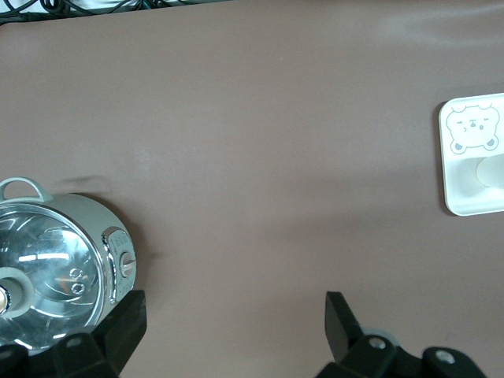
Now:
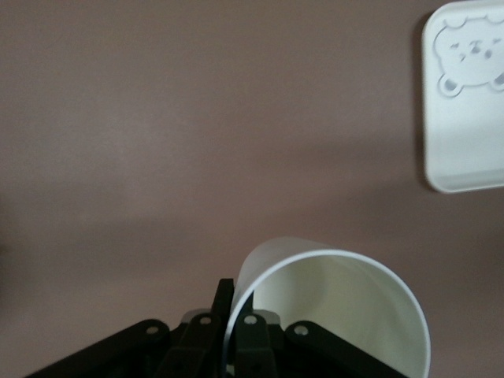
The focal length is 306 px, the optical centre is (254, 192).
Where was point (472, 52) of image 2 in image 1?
[471, 126]
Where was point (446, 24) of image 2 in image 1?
[453, 110]
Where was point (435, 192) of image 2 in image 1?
[452, 215]
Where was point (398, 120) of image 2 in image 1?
[425, 168]
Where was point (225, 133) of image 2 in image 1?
[314, 176]
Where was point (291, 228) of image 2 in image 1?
[356, 239]
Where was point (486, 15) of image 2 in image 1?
[477, 104]
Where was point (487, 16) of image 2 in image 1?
[478, 105]
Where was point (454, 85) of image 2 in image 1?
[461, 146]
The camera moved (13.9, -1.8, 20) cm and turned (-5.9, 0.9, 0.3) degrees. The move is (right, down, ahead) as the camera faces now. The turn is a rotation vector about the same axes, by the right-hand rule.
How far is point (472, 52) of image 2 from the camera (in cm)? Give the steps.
In image 1: (471, 126)
Lens distortion: small
Without the rotation = (471, 126) rotated by (5.9, -0.9, -0.3) degrees = (469, 92)
Parallax in y = 92 − 52 = 40 px
Pixels from centre = 92 − 192 = -100 px
Depth = (focal length × move down − pixels from centre × move ahead) / parallax = (306 × (-1.8) − (-100) × 20) / 40 = (-550.8 − (-2000)) / 40 = 1449.2 / 40 = 36.2 cm
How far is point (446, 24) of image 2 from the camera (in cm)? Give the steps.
In image 1: (453, 110)
Lens distortion: small
Without the rotation = (453, 110) rotated by (5.9, -0.9, -0.3) degrees = (452, 75)
Parallax in y = 75 − 24 = 51 px
Pixels from centre = 75 − 192 = -117 px
Depth = (focal length × move down − pixels from centre × move ahead) / parallax = (306 × (-1.8) − (-117) × 20) / 51 = (-550.8 − (-2340)) / 51 = 1789.2 / 51 = 35.1 cm
